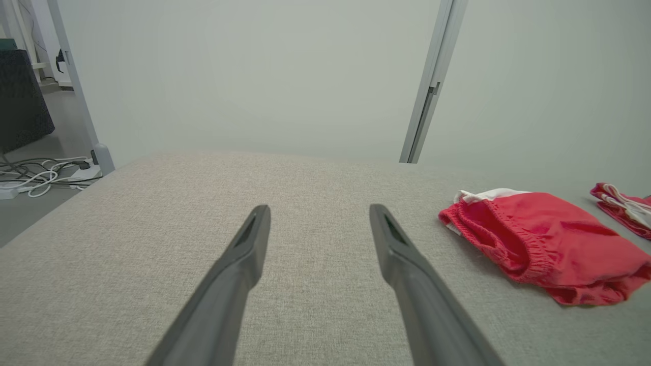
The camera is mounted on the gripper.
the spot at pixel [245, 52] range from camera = 0.67 m
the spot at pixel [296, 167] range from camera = 0.45 m
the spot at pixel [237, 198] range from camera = 0.34 m
